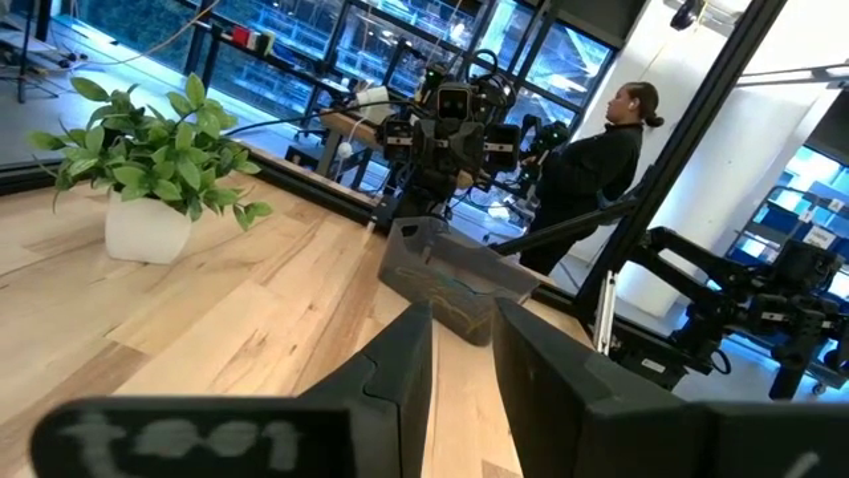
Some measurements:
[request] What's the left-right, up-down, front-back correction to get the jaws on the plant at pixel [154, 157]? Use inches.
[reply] 8.6 to the left, 0.2 up, 9.1 forward
